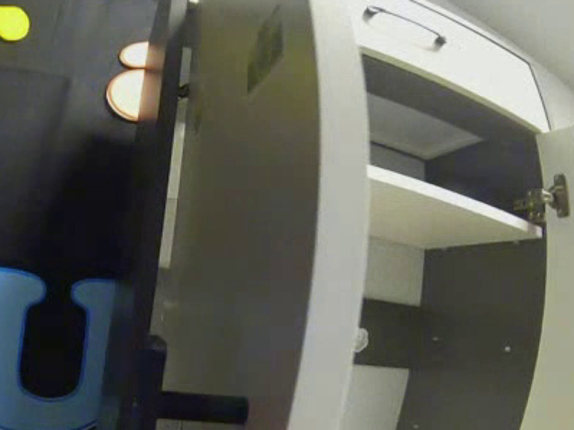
- The spot at x=409, y=135 and the spot at x=3, y=87: distance?
[A] 0.376 m
[B] 1.160 m
[C] 0.660 m
- C
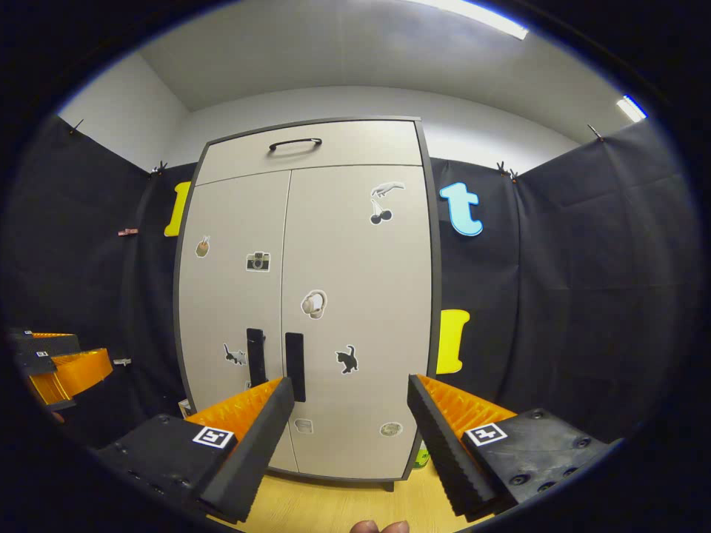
- The spot at x=488, y=189 and the spot at x=296, y=415: distance?
[A] 0.710 m
[B] 1.336 m
[C] 0.377 m
[D] 2.515 m
- B
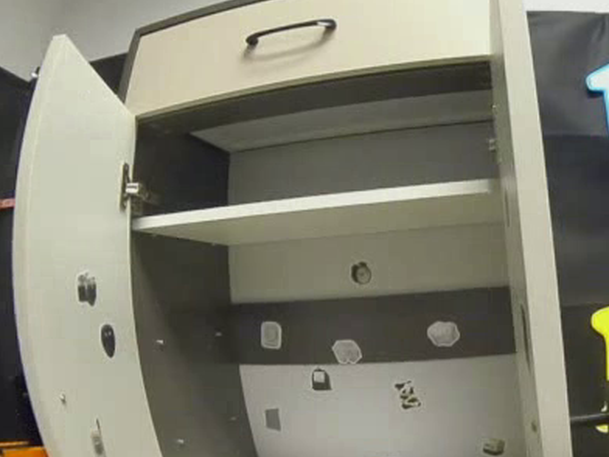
- The spot at x=187, y=64 and the spot at x=232, y=232: distance?
[A] 0.067 m
[B] 0.104 m
[C] 0.160 m
[D] 0.248 m
- D
